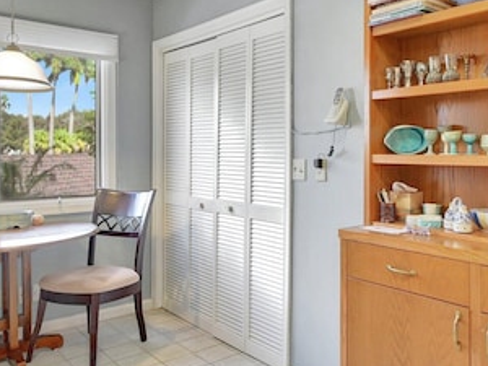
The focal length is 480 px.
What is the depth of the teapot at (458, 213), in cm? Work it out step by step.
Opposite edges: (458, 196), (458, 233)
Real span ≈ 14.4 cm
Span in pixels = 233 - 196 = 37 px
Depth = focal length · real span / span in pixels = 480 · 14.4 / 37 = 186.8 cm
